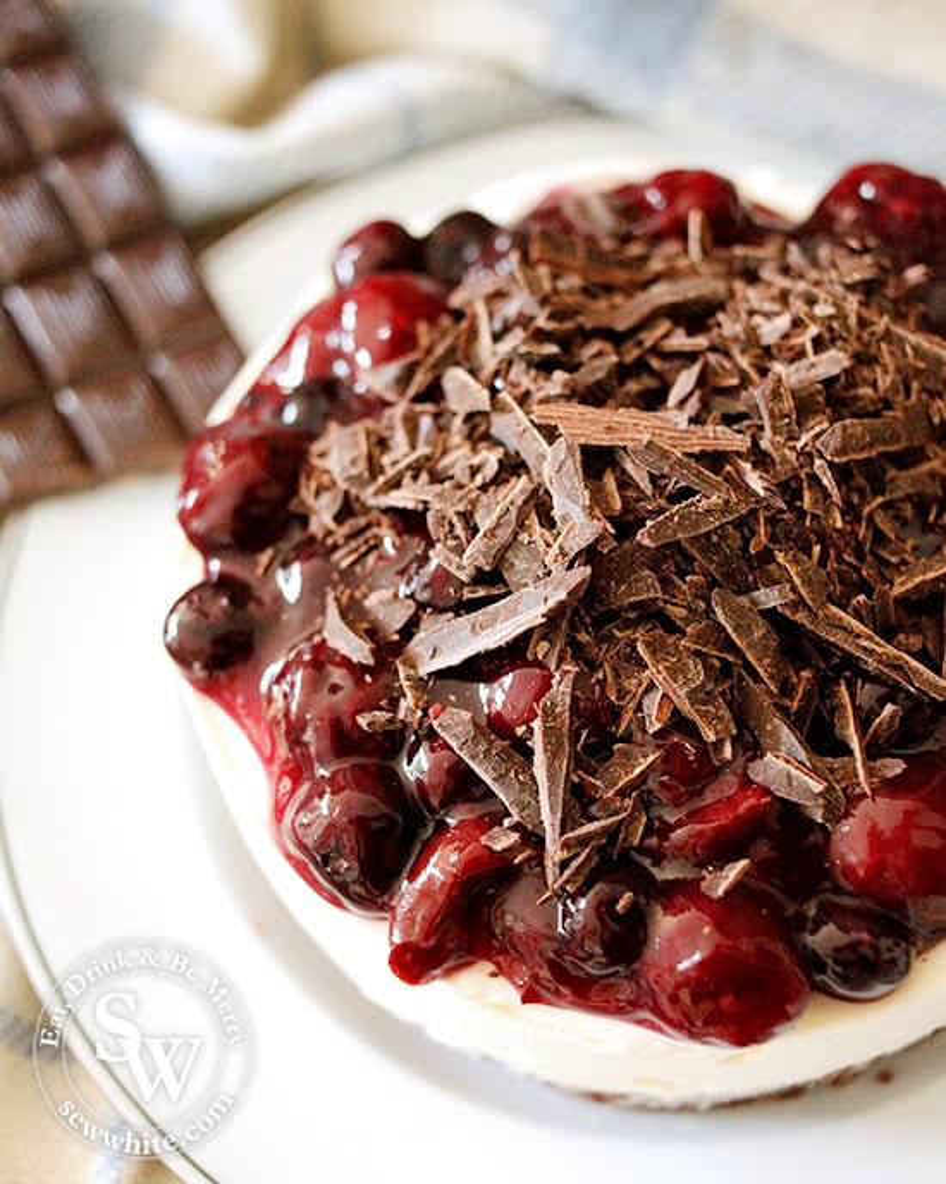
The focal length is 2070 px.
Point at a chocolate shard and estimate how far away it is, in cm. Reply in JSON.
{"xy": [554, 763], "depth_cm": 29.3}
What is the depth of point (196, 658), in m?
0.324
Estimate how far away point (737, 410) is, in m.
0.315
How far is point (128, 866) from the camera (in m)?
0.349
